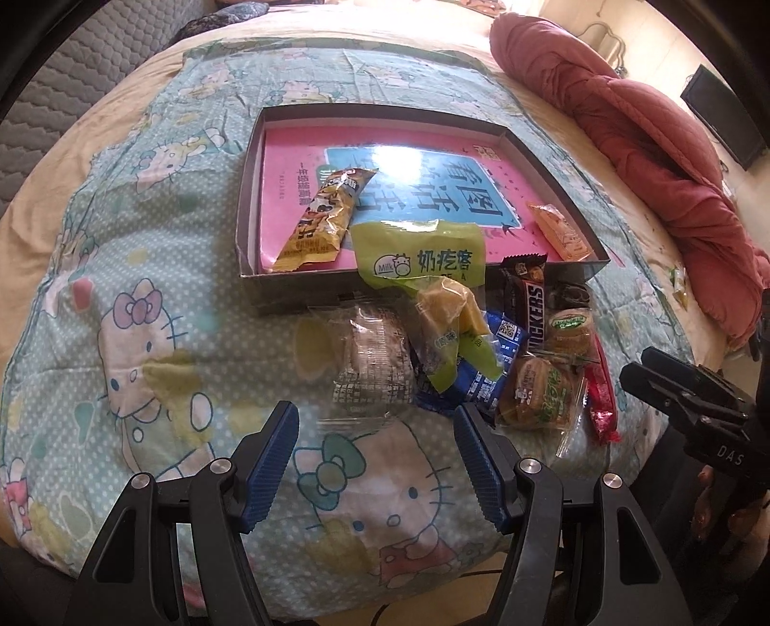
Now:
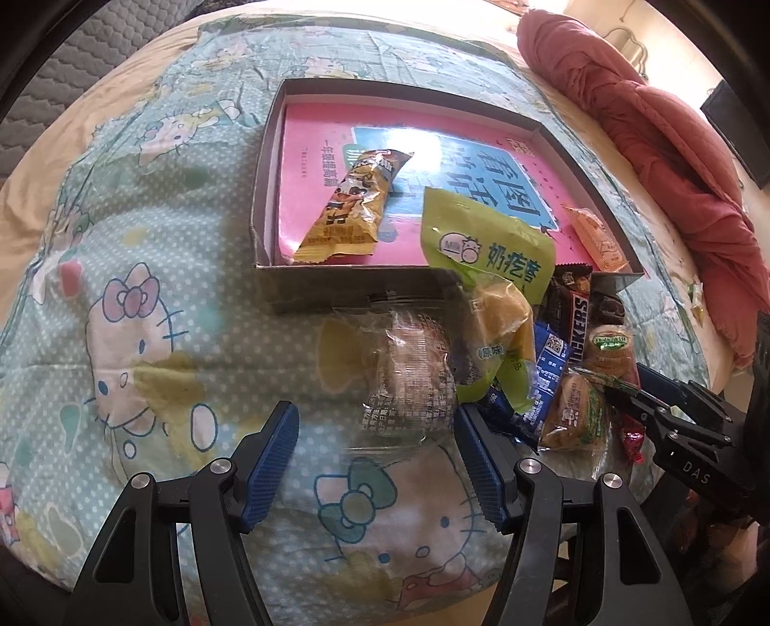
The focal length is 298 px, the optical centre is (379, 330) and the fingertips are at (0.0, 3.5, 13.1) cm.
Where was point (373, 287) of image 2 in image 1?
[341, 289]
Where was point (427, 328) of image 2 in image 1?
[385, 318]
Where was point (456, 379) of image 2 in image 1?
[418, 363]
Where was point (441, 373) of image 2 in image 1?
[398, 353]
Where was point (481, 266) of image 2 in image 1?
[415, 273]
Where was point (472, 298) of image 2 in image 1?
[416, 302]
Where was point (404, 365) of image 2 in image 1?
[366, 347]
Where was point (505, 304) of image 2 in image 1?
[444, 297]
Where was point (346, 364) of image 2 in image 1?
[319, 353]
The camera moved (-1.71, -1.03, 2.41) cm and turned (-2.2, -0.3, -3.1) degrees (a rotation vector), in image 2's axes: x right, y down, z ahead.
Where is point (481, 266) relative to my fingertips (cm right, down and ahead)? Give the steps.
Match in image 1: (415, 273)
Lens distortion: too large to triangulate
Estimated depth ≈ 12.0 cm
Right of the camera ≈ 4.4 cm
Down from the camera ≈ -2.8 cm
From the fingertips = (right, down, depth) − fingertips = (4.4, -2.8, 12.0) − (0.0, 3.5, 13.1) = (4.4, -6.3, -1.1) cm
Between the fingers? no
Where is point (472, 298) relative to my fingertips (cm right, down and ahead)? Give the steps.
Match in image 1: (416, 302)
Lens distortion: small
Corrected for the turn = (416, 302) rotated by (2.2, 0.3, 3.1) degrees = (420, 292)
Parallax in x = 420 − 472 = -52 px
Pixels from centre = 420 − 379 = 41 px
Depth = (focal length × move right − pixels from centre × move ahead) ÷ parallax = (298 × (-1.71) − 41 × 2.41) ÷ (-52) = (-509.58 − 98.81) ÷ (-52) = -608.39 ÷ (-52) = 11.7 cm
Right of the camera ≈ 3.8 cm
Down from the camera ≈ -1.3 cm
From the fingertips = (right, down, depth) − fingertips = (3.8, -1.3, 11.7) − (0.0, 3.5, 13.1) = (3.8, -4.8, -1.4) cm
Between the fingers? no
